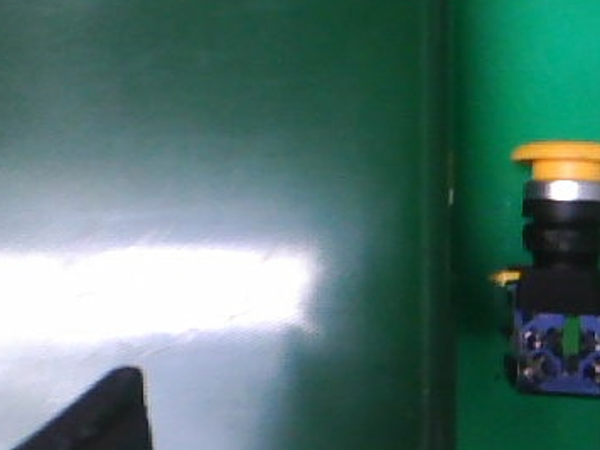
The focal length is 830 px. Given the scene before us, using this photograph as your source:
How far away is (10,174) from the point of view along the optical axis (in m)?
0.24

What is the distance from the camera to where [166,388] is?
8.89 inches

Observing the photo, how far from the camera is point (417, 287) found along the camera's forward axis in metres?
0.22

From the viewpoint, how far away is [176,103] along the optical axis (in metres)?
0.23

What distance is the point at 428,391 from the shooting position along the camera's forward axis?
221 mm

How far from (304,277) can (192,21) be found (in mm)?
79

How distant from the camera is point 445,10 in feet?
0.77

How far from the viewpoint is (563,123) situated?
291mm

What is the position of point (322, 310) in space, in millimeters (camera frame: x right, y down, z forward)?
(6, 23, 225)

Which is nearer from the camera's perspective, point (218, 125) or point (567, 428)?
point (218, 125)

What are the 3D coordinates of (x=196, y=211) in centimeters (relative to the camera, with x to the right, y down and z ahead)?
(-2.8, -0.4, 23.1)

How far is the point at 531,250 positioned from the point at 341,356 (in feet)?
0.27

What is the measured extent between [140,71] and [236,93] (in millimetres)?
27

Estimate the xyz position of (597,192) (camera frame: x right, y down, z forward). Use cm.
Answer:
(9.5, -1.0, 25.8)

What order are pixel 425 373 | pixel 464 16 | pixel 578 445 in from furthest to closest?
pixel 464 16, pixel 578 445, pixel 425 373

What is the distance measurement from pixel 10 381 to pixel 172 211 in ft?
0.20

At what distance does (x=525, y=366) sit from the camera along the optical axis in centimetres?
25.6

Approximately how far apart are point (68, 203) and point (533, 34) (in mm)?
172

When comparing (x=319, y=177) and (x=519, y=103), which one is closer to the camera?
(x=319, y=177)

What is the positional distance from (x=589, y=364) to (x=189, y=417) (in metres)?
0.12

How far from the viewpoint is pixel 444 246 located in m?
0.23

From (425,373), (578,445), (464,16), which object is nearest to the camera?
(425,373)
